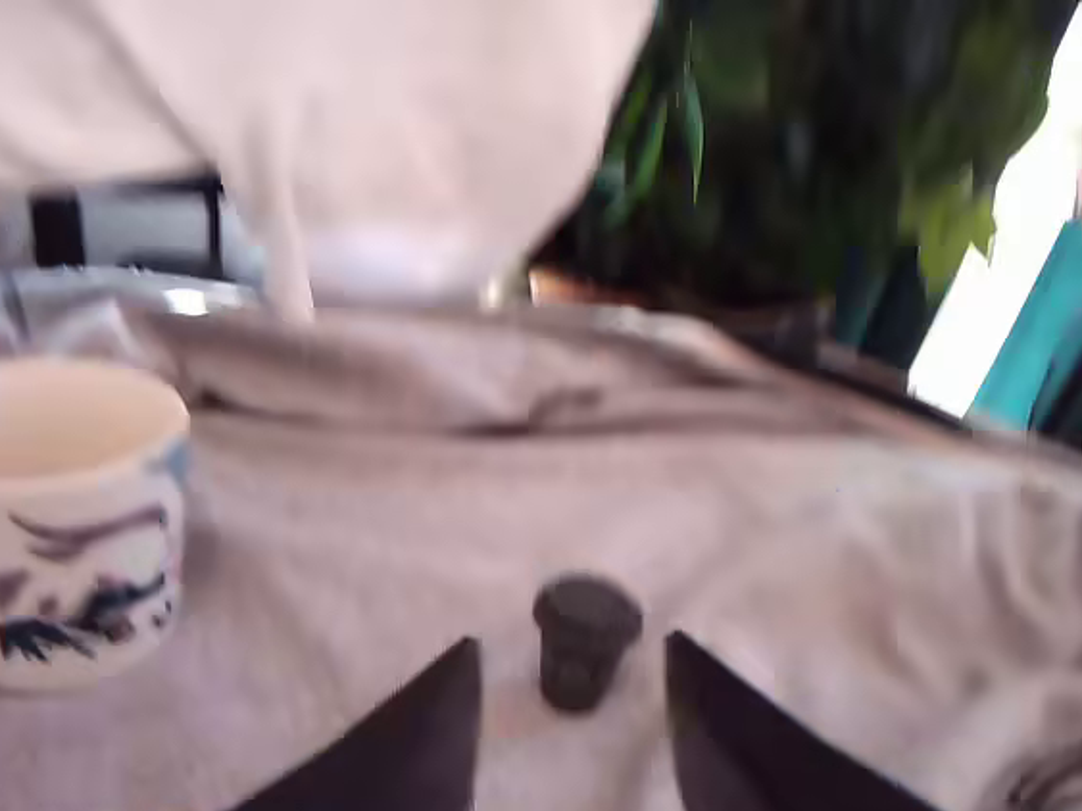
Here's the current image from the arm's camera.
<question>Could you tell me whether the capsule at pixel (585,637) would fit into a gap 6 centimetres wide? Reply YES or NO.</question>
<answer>YES</answer>
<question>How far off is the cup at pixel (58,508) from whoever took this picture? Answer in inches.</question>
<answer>Around 9.1 inches</answer>
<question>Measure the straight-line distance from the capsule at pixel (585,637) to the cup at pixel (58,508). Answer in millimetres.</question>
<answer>Around 152 millimetres</answer>
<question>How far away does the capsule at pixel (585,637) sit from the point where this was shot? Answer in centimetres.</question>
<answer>Around 27.0 centimetres</answer>
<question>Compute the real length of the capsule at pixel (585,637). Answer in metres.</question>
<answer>Around 0.045 metres</answer>
